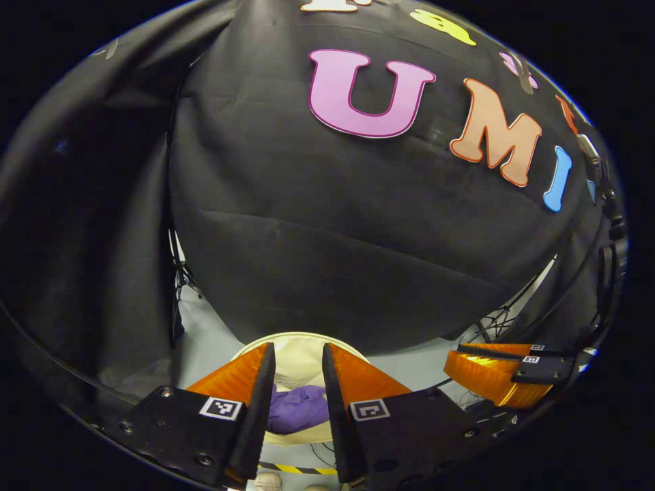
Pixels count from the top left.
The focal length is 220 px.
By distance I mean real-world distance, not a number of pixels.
the point at (361, 242) ↔ the point at (125, 269) distance:
0.665 m
range to the point at (245, 153):
0.471 m
closer to viewer the point at (125, 269) vs the point at (440, 301):
the point at (125, 269)
shallower of the point at (309, 311) and the point at (376, 251):
the point at (376, 251)
lens-to-point at (361, 242) distance:
0.576 m
the point at (127, 310) depth:
0.407 m
